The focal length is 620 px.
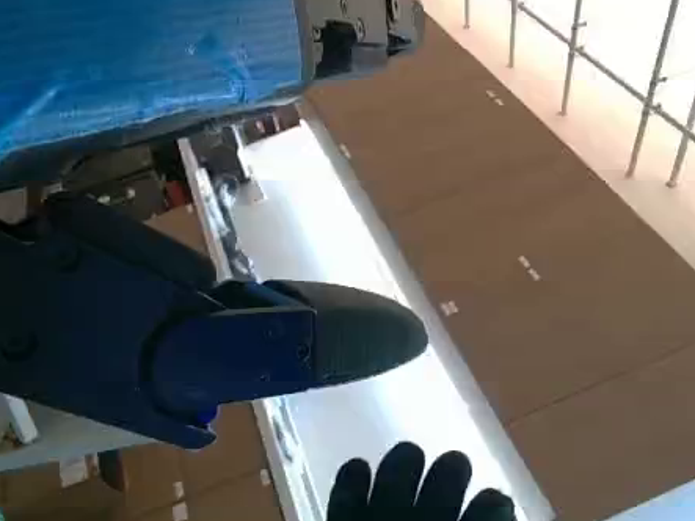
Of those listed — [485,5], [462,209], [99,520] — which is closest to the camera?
[99,520]

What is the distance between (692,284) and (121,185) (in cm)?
250.0

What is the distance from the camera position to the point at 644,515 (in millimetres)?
990

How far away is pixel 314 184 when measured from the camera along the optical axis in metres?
3.23

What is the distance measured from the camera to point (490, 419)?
6.737 feet

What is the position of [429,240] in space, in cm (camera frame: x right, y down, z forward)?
(33.3, -8.2, 255.8)

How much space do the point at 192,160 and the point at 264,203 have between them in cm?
42.9

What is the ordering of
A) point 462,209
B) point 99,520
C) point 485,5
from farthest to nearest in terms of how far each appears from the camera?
point 485,5, point 462,209, point 99,520

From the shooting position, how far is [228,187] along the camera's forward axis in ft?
10.80

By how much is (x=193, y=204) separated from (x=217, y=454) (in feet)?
4.13

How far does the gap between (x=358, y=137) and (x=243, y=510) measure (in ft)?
6.15

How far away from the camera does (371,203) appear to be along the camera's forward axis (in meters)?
2.78

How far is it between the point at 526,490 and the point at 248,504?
2.757 ft

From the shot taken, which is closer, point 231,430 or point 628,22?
point 231,430

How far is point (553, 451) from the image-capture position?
75.41 inches

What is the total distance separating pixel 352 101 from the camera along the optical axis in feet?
10.80

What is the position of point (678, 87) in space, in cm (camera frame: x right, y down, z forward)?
(160.4, -84.3, 300.2)

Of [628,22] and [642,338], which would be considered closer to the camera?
[642,338]

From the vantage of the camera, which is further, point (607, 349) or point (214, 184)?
point (214, 184)

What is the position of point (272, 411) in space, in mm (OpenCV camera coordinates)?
(-264, 524, 2150)

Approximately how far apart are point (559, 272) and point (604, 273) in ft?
0.52

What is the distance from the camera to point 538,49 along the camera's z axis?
3.63m

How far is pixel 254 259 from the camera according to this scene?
296.2 cm
